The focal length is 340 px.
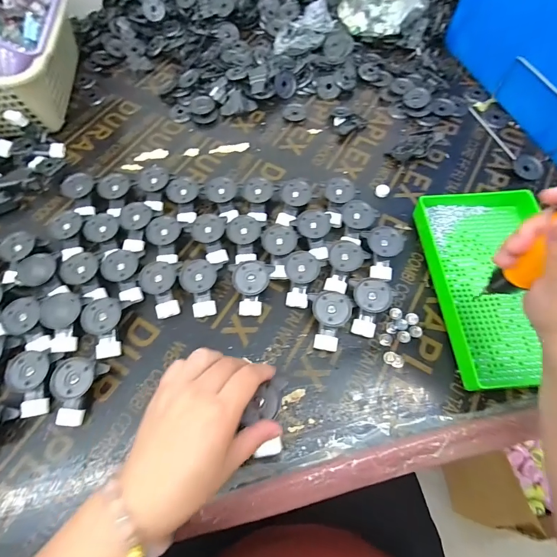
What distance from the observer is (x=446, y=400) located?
36.6cm

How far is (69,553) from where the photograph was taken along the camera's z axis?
0.226 meters

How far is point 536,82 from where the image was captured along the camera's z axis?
19.81 inches

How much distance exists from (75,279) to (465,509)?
112.9cm

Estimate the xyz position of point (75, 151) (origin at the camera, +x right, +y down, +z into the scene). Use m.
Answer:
(-0.323, -0.202, 0.534)

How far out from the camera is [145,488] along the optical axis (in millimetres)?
229

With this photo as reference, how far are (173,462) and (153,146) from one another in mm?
484

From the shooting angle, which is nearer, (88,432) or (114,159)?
(88,432)

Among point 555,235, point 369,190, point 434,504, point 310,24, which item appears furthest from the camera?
point 434,504

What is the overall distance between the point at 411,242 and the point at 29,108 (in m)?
0.587

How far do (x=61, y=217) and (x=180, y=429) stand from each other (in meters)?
0.351

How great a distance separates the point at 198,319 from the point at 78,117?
441 mm

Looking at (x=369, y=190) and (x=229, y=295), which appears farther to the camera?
(x=369, y=190)

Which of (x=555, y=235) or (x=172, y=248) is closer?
(x=555, y=235)

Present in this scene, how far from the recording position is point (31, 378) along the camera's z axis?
1.173 feet

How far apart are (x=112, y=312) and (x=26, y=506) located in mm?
198

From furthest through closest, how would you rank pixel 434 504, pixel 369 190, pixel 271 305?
pixel 434 504 → pixel 369 190 → pixel 271 305

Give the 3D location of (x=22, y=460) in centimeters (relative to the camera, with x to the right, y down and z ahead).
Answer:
(-26.2, 18.7, 34.4)

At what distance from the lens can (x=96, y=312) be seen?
0.390m

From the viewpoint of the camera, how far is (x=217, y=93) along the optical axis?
571 mm

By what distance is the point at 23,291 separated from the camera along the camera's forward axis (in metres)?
0.438

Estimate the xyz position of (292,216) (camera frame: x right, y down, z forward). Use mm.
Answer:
(20, -86, 463)

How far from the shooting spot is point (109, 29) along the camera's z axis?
65.2 cm
